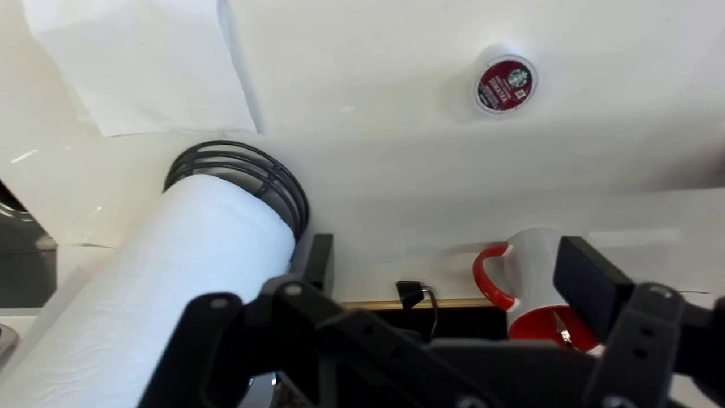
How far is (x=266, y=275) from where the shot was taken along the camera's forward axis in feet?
1.288

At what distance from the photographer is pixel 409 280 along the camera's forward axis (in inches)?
21.70

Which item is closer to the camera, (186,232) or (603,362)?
(603,362)

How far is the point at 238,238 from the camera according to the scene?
0.382m

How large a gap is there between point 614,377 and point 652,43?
0.349 metres

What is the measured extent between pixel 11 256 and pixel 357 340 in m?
1.116

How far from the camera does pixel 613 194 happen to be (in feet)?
1.394

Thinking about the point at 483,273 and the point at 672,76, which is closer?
the point at 672,76

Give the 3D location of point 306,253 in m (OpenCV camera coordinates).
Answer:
(-0.077, 0.062, 0.537)

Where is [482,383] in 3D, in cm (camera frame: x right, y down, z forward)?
(2.3, 3.5, 8.2)

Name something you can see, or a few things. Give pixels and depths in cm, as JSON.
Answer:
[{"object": "worktop", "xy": [384, 141], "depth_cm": 41.5}, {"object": "red-handled mug", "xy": [532, 266], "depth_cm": 42.6}]

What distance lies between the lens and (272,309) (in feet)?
0.368

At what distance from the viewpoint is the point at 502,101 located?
32.6cm

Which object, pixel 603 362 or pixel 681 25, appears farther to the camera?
pixel 681 25

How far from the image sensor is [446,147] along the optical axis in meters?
0.412

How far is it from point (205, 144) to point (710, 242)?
1.798 feet

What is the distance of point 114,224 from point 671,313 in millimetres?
596

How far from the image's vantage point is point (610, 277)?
126 millimetres
